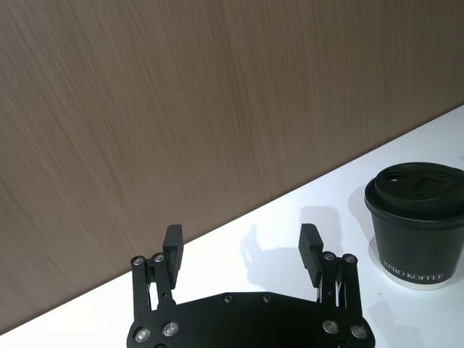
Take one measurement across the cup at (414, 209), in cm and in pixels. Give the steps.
True size ≈ 11.5 cm
Opposite edges: (414, 162), (414, 283)
Size in pixels = 283 − 162 = 121 px
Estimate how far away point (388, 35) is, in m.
0.476
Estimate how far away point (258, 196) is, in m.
0.470
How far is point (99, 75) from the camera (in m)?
0.319
